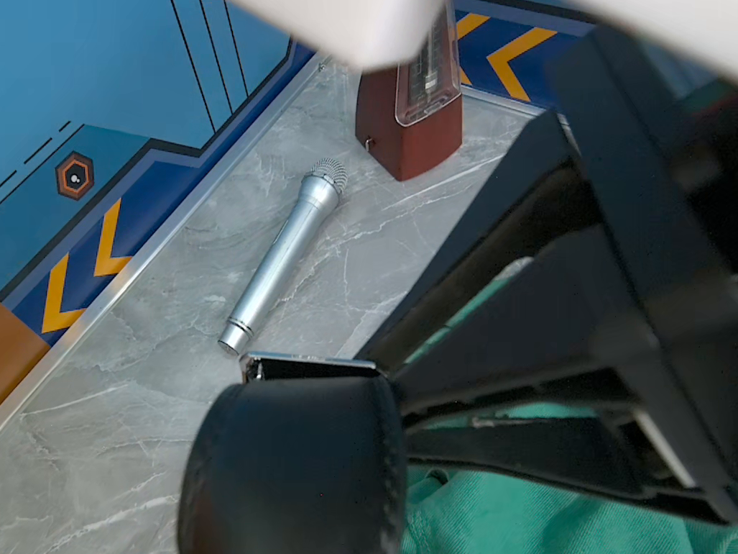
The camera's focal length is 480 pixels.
1. How much more distant from the viewpoint is the spot at <442, 99> than the spot at <661, 15> in mm?
512
2. Checking: how far is the spot at <610, 293> from my camera right now in mm?
76
3. in the picture how much farther away the spot at <104, 303> is than the spot at <29, 533>
Use mm.
134
4. The spot at <165, 207>: more than 400 millimeters from the lens or not?
Yes.
5. In this picture, how far from the camera is the spot at <375, 286> in mm?
517
6. Tell me the distance between the spot at <29, 533> and the spot at <104, 303>. Use mm.
232
